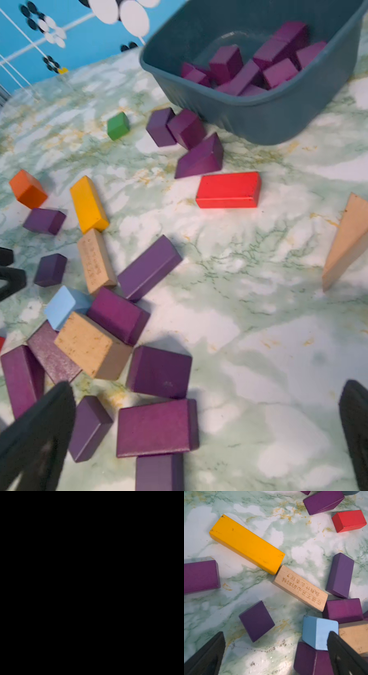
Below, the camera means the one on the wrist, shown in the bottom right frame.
Input: Would the gripper still be short of the scuffed yellow bar at pixel column 247, row 544 after advancing 3 centimetres in the direction it points? (Y/N)
Output: Y
Input: Would the gripper still be short of the tan block at pixel column 299, row 587 after advancing 3 centimetres in the direction it points? (Y/N)
Output: Y
Input: Would the gripper still be short of the small purple cube at pixel column 256, row 621 after advancing 6 centimetres in the direction it points? (Y/N)
Output: N
Input: Would the gripper still be short of the pale blue cube at pixel column 316, row 632 after advancing 1 centimetre in the direction it points? (Y/N)
Output: Y
Input: Looking at the wrist feed, should the fingers be moved up or down to point at the scuffed yellow bar at pixel column 247, row 544? Use a full sentence.
Output: To face the scuffed yellow bar at pixel column 247, row 544 head-on, the arm should shift in its camera frame up.
